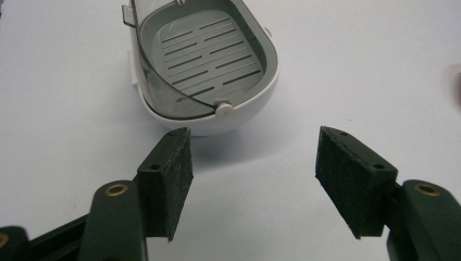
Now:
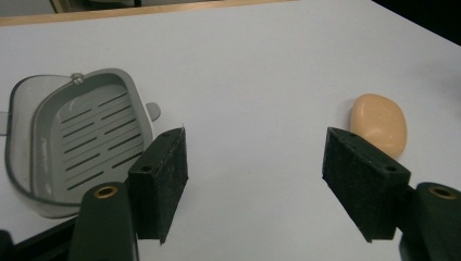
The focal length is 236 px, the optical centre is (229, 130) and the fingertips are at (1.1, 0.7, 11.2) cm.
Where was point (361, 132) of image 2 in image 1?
out of view
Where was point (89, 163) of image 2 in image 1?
[197, 79]
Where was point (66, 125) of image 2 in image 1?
[167, 44]
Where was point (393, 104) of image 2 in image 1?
out of view
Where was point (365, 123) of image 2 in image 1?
out of view
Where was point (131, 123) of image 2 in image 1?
[238, 45]
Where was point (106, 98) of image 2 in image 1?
[207, 22]
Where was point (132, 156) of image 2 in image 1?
[245, 74]
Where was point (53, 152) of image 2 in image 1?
[157, 67]
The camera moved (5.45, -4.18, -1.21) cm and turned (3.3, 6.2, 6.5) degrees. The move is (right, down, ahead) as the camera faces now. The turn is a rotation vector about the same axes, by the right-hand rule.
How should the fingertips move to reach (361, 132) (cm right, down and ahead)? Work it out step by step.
Same point in image 1: out of view, so can't triangulate
Depth by eye ≈ 23.9 cm
Right of the camera = (x − centre x) × depth ÷ focal length = (361 − 229) × 23.9 ÷ 236 = 13.4 cm
Down from the camera = (y − centre y) × depth ÷ focal length = (132 − 130) × 23.9 ÷ 236 = 0.2 cm
From the fingertips = (right, down, depth) − fingertips = (13.4, 0.2, 23.9) − (1.1, 0.7, 11.2) = (12.3, -0.5, 12.7) cm
Between the fingers? no
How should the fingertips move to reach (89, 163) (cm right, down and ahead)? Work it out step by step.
Same point in image 1: (197, 79)
Lens distortion: small
Corrected for the turn = (197, 79) rotated by (-3.3, -6.2, -6.5) degrees = (166, 98)
Disparity in x = 166 − 89 = 77 px
Pixels from centre = 166 − 229 = -63 px
Depth = (focal length × move right − pixels from centre × move ahead) ÷ disparity = (236 × 5.45 − (-63) × (-1.21)) ÷ 77 = (1286.2 − 76.23) ÷ 77 = 1209.97 ÷ 77 = 15.7 cm
Right of the camera = (x − centre x) × depth ÷ focal length = (89 − 229) × 15.7 ÷ 236 = -9.3 cm
Down from the camera = (y − centre y) × depth ÷ focal length = (163 − 130) × 15.7 ÷ 236 = 2.2 cm
From the fingertips = (right, down, depth) − fingertips = (-9.3, 2.2, 15.7) − (1.1, 0.7, 11.2) = (-10.4, 1.5, 4.5) cm
Between the fingers? no
